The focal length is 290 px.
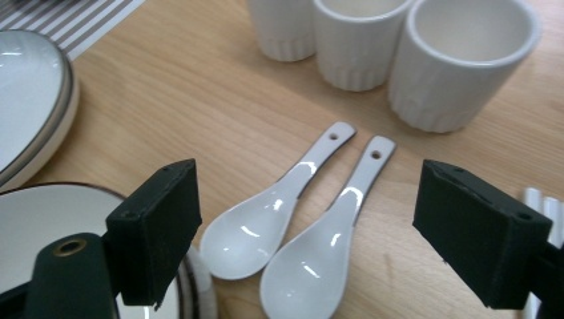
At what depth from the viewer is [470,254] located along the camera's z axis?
73 millimetres

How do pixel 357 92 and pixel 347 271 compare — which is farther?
pixel 357 92

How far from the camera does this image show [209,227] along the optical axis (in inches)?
6.91

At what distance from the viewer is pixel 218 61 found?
0.264 m

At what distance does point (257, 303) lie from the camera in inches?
6.67

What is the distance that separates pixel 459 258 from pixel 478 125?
0.159m

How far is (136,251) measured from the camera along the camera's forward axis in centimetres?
6.5

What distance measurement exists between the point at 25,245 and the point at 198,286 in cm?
8.1

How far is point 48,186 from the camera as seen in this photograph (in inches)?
4.65

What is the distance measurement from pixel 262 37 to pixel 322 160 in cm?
11.4

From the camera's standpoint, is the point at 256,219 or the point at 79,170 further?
the point at 79,170

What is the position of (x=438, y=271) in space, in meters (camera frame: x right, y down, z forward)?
(0.090, 0.064, 0.164)

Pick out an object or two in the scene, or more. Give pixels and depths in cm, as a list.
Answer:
- white dark-rimmed bowl [25,233]: 12.6 cm

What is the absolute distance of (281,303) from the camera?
0.150m

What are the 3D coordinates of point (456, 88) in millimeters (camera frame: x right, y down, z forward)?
(95, -38, 155)

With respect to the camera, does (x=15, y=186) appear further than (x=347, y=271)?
Yes

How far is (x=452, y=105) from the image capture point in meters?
0.168

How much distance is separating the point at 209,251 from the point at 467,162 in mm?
173
